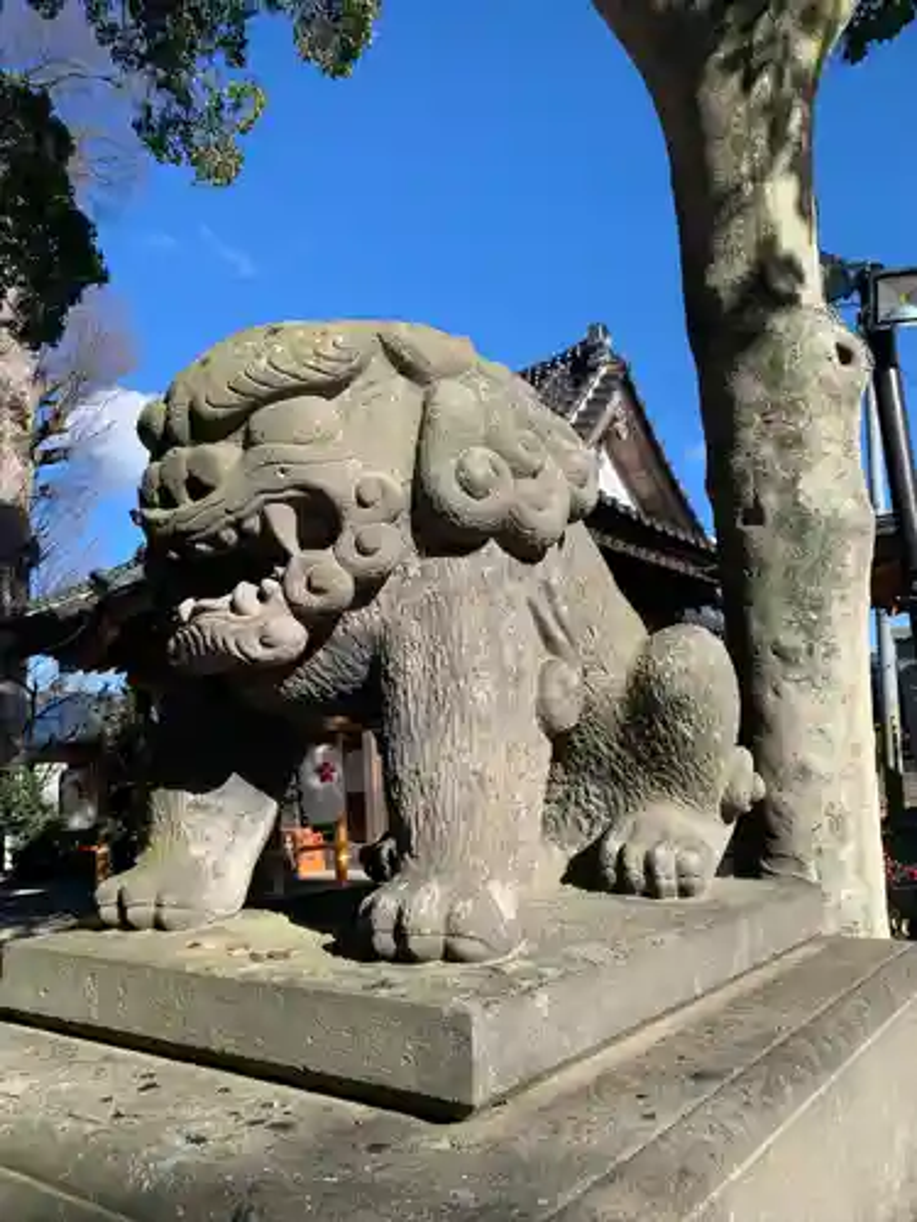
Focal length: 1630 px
Prompt: For this image, determine the depth of the stone komainu statue at (412, 636). [metres] A rough figure will do.
Response: ~2.2 m

Prompt: Let me know the depth of the spot at pixel (568, 768). [metres] A rough figure will do.
Response: ~2.5 m

Prompt: Find the distance between the spot at pixel (238, 541) and the camera. [metres] A rough figure will do.
Response: ~2.2 m

Prompt: The stone komainu statue at (412, 636) from the spot at pixel (209, 458), distance, in metres? A rough figure will do.
Response: ~0.4 m

